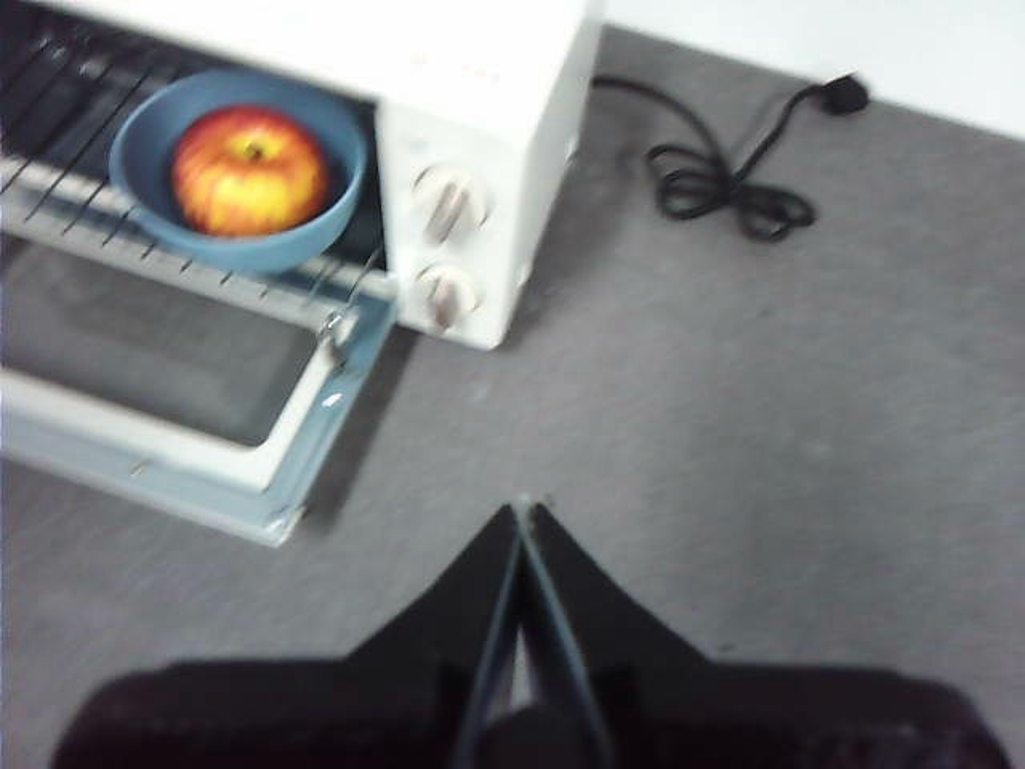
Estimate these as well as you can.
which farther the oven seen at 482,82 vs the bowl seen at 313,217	bowl
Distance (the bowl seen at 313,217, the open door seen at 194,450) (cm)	14.3
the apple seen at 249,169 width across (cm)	7.7
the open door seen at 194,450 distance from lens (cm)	39.5
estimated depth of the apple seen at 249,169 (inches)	14.1
